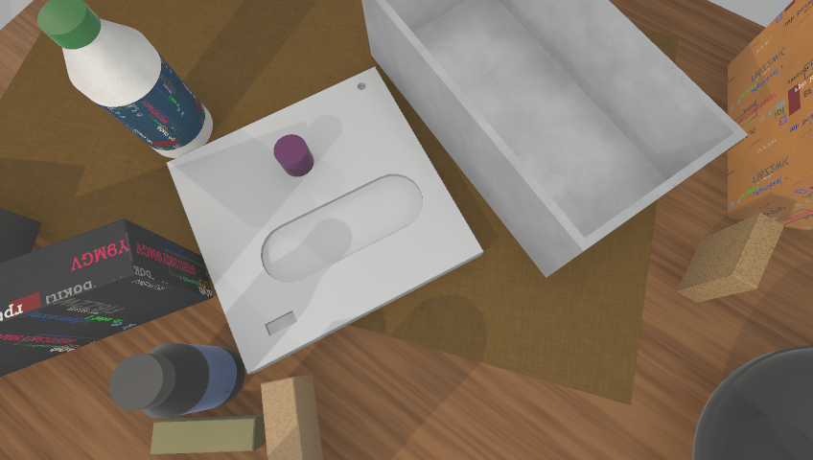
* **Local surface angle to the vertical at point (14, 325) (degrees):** 0
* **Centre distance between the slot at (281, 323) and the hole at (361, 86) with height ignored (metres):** 0.213
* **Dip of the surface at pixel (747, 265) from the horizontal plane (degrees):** 0
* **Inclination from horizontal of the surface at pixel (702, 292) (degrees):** 90
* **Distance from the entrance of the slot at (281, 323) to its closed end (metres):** 0.004
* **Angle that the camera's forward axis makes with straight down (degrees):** 17
